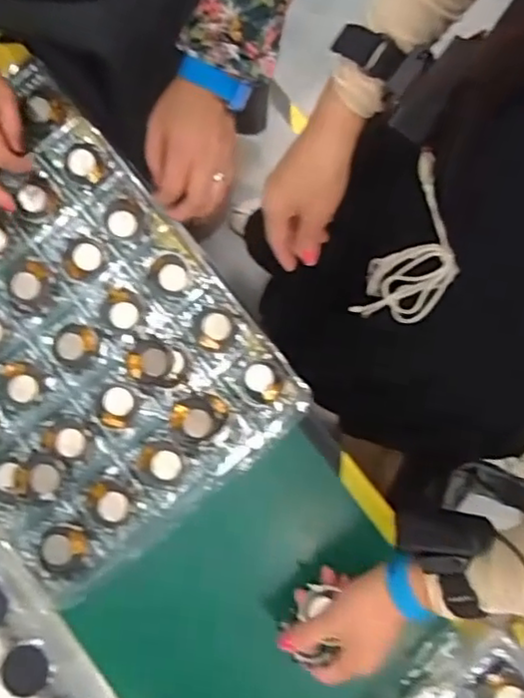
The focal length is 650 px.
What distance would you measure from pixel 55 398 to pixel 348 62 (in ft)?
1.312

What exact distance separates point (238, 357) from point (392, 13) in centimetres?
33.2

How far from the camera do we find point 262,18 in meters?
0.523

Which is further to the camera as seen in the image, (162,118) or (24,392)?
(24,392)

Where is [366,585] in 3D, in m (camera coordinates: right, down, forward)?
(0.088, 0.199, 0.585)

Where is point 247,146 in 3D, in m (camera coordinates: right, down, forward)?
(-0.033, -0.443, 1.381)

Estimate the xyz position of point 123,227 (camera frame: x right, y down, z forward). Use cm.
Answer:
(-13.7, -12.0, 62.7)

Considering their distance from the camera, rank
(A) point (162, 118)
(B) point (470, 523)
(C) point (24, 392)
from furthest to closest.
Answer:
1. (C) point (24, 392)
2. (A) point (162, 118)
3. (B) point (470, 523)

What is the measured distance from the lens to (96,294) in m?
0.627

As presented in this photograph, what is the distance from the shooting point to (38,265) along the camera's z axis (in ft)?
2.015

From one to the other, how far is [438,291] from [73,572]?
0.404m

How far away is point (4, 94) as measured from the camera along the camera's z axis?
0.547 m

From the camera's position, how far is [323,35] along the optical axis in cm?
139.9

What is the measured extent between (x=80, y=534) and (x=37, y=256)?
10.26 inches

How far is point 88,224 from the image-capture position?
627 millimetres

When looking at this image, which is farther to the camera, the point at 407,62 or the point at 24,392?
the point at 24,392

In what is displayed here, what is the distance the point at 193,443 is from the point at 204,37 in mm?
363

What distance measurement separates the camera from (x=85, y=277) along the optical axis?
0.625 metres

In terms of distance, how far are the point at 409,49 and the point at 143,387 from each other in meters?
0.374

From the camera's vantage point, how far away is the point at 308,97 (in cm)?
146.0

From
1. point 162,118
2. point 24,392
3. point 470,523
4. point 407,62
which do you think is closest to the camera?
point 407,62

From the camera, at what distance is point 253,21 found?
0.520 m

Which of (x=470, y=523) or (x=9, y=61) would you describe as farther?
(x=9, y=61)
